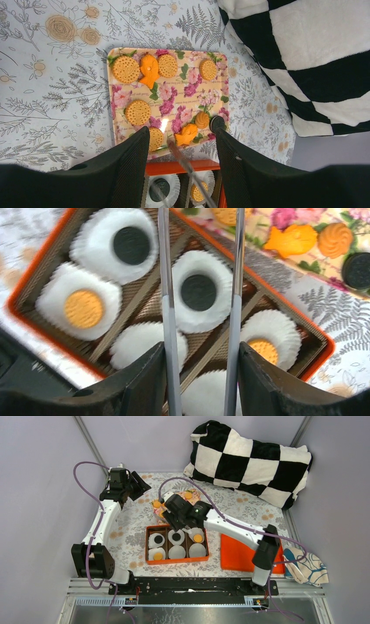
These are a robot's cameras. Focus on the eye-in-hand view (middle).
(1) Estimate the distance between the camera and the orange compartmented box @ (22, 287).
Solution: 0.266 metres
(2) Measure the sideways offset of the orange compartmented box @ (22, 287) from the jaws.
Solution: left by 0.194 metres
